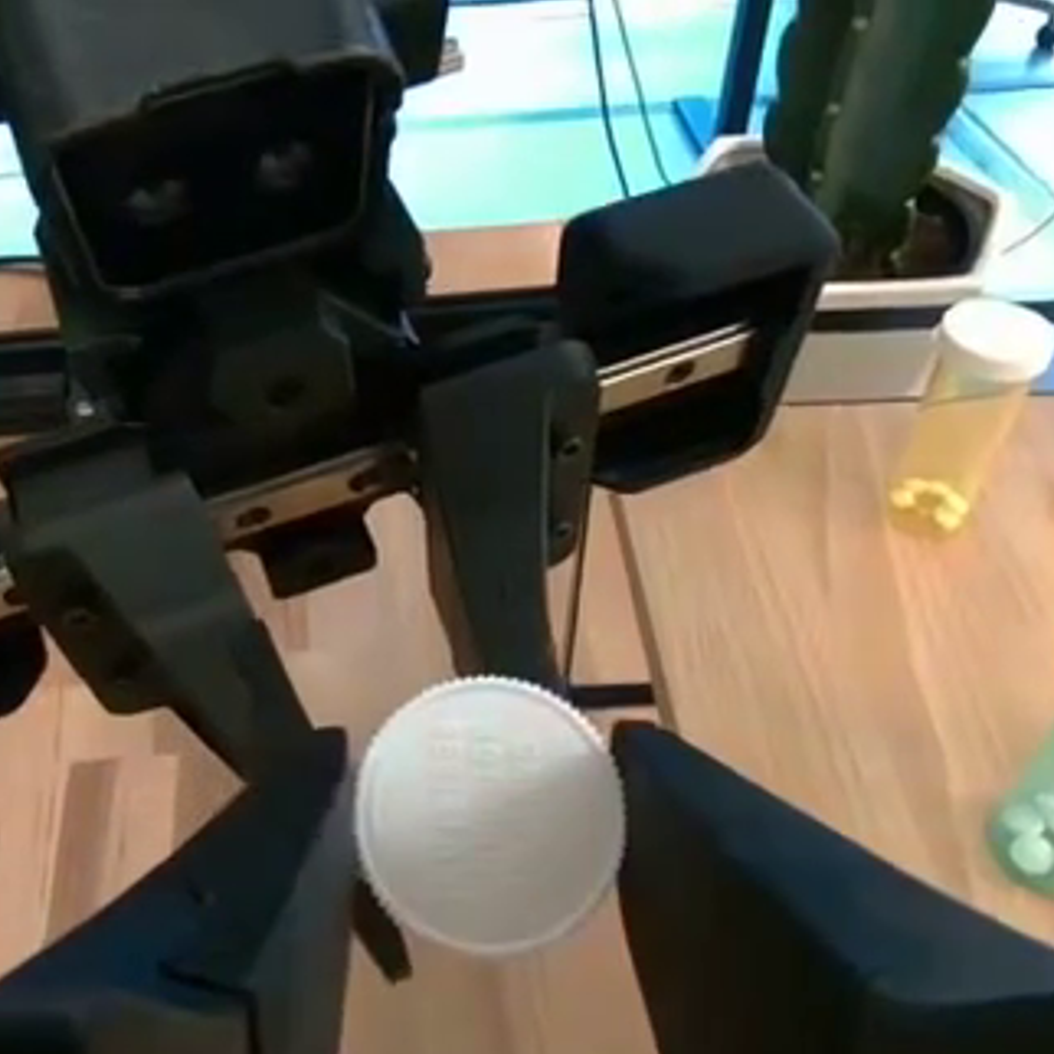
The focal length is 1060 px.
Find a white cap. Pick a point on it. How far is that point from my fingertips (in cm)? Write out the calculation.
Where the fingertips would meet: at (495, 767), depth ≈ 10.9 cm
White cap: at (489, 793), depth ≈ 9.8 cm
Forward = object depth - fingertip depth = 9.8 - 10.9 = -1.1 cm
Right of the fingertips ≈ -0.2 cm
Down from the fingertips ≈ 0.1 cm
Straight-line distance = √(forward² + right² + down²) = √((-1.1)² + (-0.2)² + 0.1²) = 1.1 cm
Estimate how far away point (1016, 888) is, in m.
0.226
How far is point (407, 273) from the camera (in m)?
0.178
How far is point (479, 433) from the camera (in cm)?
16.4
